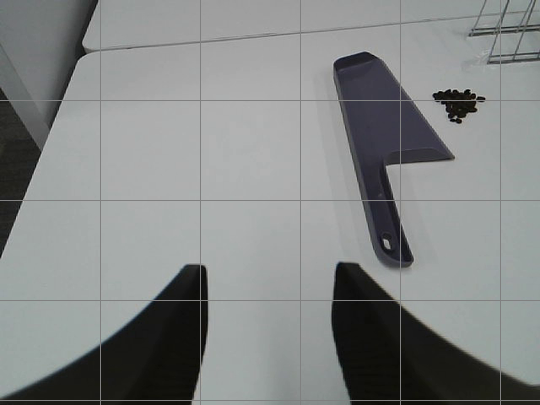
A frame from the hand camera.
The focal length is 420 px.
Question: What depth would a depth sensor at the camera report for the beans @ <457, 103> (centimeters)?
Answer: 55.9 centimeters

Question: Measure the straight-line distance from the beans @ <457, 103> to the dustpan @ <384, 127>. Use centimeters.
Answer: 11.2 centimeters

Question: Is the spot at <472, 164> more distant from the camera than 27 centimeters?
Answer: Yes

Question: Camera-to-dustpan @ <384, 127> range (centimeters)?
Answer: 53.5 centimeters

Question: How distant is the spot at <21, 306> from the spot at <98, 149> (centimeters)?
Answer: 21.3 centimeters

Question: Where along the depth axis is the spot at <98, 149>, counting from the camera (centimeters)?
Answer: 53.8 centimeters

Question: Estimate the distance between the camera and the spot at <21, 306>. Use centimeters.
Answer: 39.9 centimeters

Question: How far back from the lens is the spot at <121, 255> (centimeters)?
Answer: 43.0 centimeters

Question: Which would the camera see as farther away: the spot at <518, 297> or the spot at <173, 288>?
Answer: The spot at <518, 297>

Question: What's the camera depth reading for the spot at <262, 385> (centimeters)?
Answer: 34.1 centimeters

